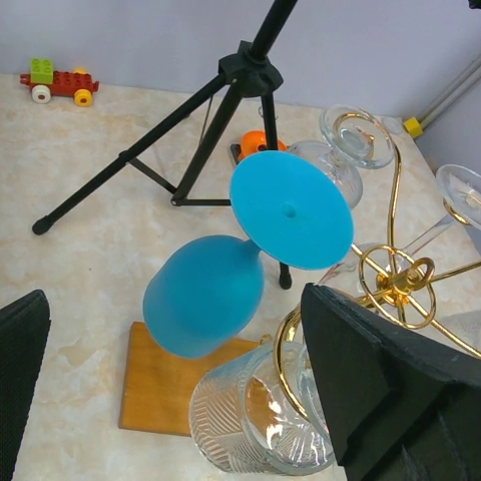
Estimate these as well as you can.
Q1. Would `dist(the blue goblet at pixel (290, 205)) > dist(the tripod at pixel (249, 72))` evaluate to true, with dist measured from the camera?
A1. No.

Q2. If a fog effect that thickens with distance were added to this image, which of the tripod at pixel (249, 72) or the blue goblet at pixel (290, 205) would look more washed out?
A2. The tripod.

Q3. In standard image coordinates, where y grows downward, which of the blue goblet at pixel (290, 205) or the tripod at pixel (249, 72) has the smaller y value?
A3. The tripod.

